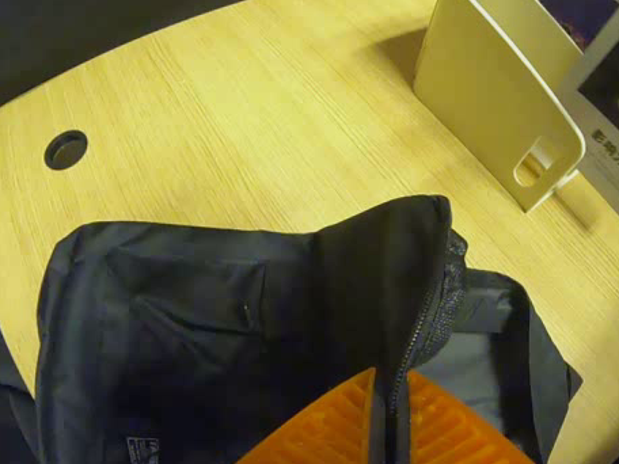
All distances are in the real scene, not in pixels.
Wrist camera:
line length pixel (223, 331) to pixel (179, 141)	26.1 centimetres
pixel (223, 331) depth from viewpoint	33.5 centimetres
pixel (527, 396) depth estimate	31.3 centimetres
pixel (179, 141) camera distance	47.6 centimetres
pixel (141, 124) distance from viewpoint	48.7 centimetres
farther target (pixel (211, 118), pixel (352, 457))	Pixel (211, 118)
pixel (60, 315) camera depth	30.5 centimetres
